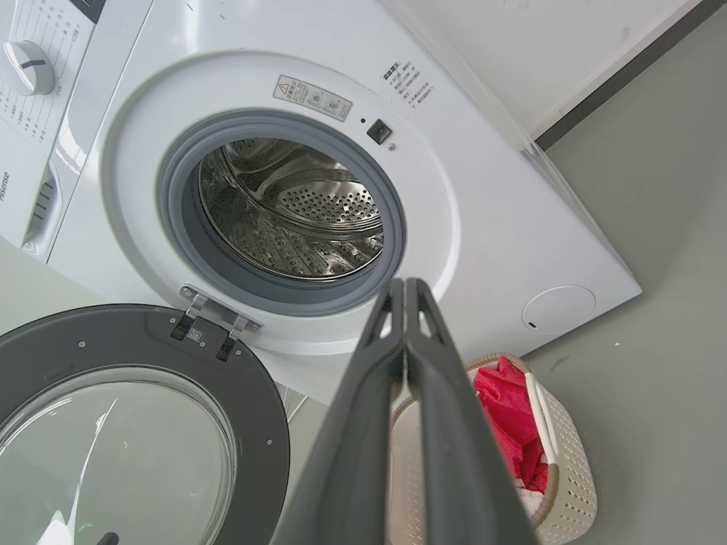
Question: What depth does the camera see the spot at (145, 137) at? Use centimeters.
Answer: Roughly 46.5 centimeters from the viewpoint.

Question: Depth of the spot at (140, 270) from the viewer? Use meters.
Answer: The depth is 0.607 meters.

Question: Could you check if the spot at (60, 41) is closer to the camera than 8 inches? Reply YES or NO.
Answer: NO

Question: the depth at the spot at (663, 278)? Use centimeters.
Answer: It's about 54.8 centimeters away.

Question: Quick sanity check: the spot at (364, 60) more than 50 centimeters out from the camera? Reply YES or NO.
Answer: NO

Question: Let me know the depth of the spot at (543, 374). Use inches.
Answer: 25.0 inches or so.

